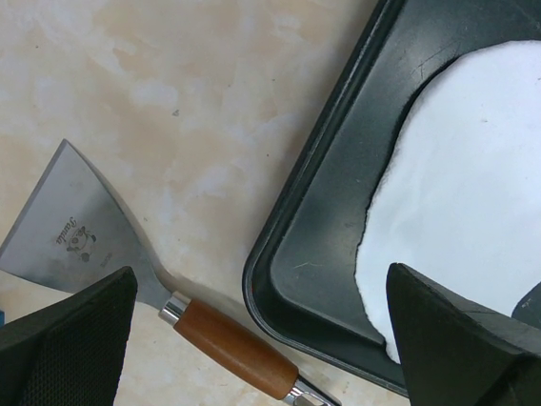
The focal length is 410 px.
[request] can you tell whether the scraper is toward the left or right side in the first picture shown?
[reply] left
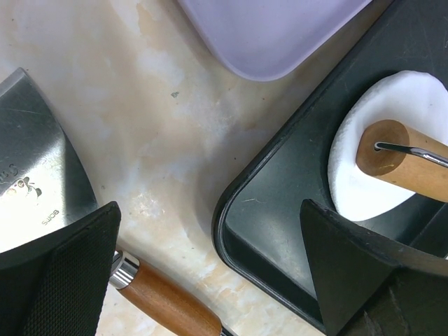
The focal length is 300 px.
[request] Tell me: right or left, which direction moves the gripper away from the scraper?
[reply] right
